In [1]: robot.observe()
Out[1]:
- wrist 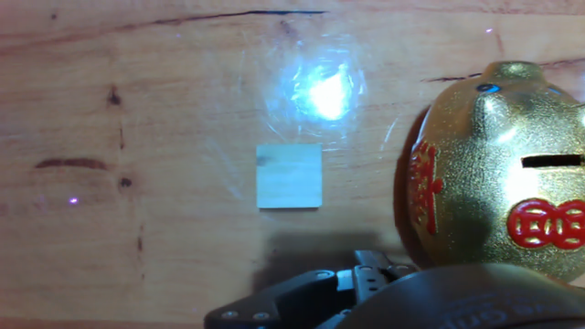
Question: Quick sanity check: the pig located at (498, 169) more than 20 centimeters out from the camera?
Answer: yep

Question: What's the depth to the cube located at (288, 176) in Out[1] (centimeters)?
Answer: Looks like 31.3 centimeters.

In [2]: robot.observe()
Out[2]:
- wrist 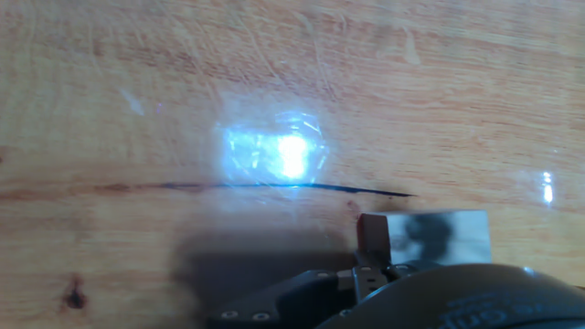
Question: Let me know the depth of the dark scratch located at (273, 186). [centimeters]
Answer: Close to 24.1 centimeters.

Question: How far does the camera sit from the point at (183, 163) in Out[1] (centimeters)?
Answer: Depth: 36.1 centimeters.

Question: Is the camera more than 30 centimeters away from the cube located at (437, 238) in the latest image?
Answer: nope

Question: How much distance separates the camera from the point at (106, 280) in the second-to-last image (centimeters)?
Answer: It's roughly 36.4 centimeters from the lens.

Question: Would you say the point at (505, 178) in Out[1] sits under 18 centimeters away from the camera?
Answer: nope

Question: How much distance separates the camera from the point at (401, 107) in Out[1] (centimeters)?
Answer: That's 35.9 centimeters.

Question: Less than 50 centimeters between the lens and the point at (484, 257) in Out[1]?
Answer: yep

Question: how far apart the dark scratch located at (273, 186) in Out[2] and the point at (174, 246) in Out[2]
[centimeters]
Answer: ~6.5 centimeters

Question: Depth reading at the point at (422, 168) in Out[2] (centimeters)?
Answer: The depth is 25.2 centimeters.

